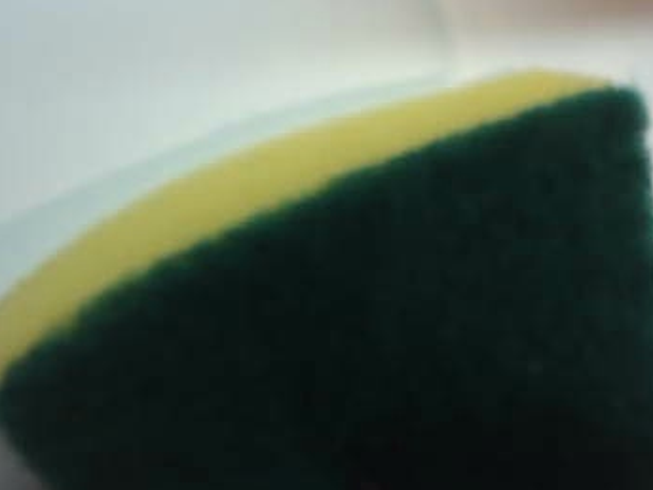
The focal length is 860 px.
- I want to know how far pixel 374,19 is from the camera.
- 109 mm
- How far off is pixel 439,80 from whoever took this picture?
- 114 mm
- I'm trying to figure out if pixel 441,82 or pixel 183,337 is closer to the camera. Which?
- pixel 183,337
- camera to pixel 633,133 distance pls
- 78 mm
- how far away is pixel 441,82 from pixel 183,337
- 60 mm
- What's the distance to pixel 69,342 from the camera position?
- 70 mm
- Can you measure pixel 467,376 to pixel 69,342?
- 33 mm
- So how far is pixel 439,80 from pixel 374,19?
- 12 mm
